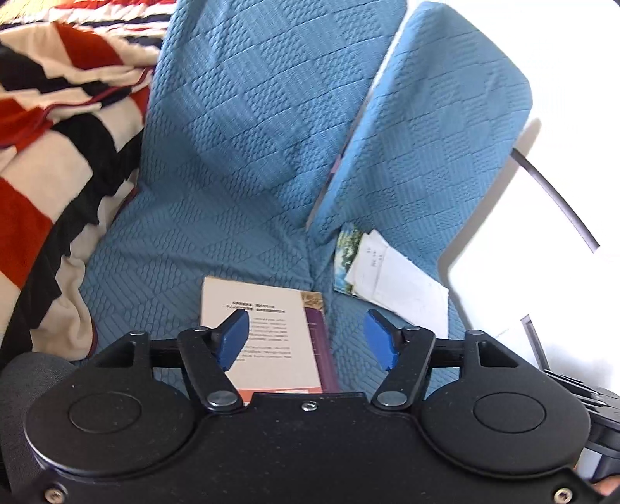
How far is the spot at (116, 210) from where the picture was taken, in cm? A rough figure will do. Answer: 42 centimeters
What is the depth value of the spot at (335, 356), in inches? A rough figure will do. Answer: 16 inches
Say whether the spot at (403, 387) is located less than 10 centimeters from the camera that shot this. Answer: yes
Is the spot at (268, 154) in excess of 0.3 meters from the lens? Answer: yes
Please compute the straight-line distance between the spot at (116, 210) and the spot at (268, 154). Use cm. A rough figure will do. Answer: 29 centimeters
